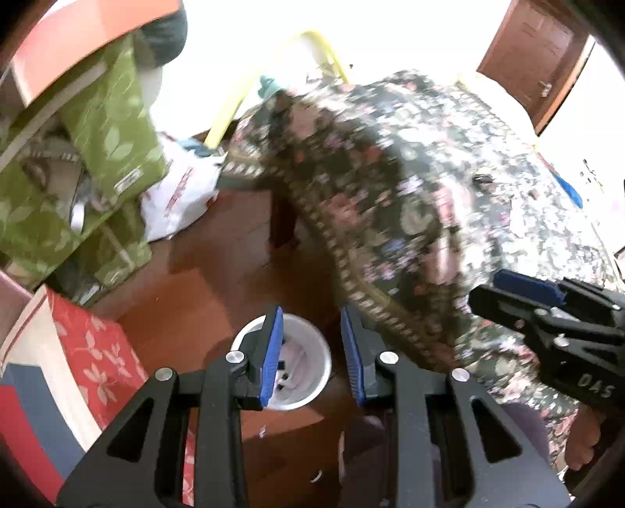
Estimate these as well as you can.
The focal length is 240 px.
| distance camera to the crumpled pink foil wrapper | crumpled pink foil wrapper not found |
| nearer to lens (the dark table leg / pixel column 124, row 145) | pixel column 124, row 145 |
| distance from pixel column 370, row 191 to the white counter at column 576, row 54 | no white counter in view |
